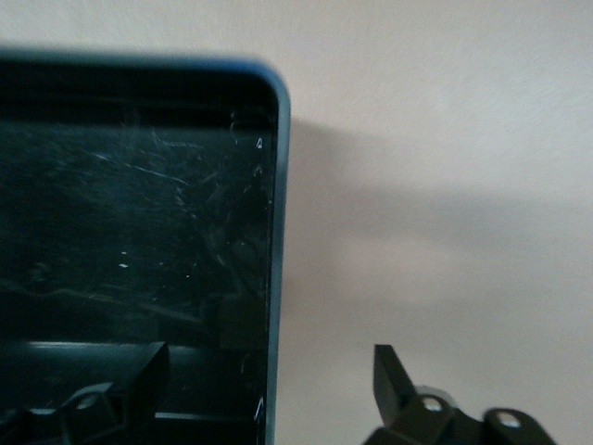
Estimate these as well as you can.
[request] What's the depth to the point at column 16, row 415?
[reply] Depth: 10.1 cm.
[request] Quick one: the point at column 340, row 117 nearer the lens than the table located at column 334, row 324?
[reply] Yes
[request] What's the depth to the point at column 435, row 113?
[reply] Its depth is about 21.2 cm.
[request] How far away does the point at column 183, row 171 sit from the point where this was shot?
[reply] Around 21.7 cm.
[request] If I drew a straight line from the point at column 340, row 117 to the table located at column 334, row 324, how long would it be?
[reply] Around 13.7 cm.
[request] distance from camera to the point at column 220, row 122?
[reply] That's 21.0 cm.
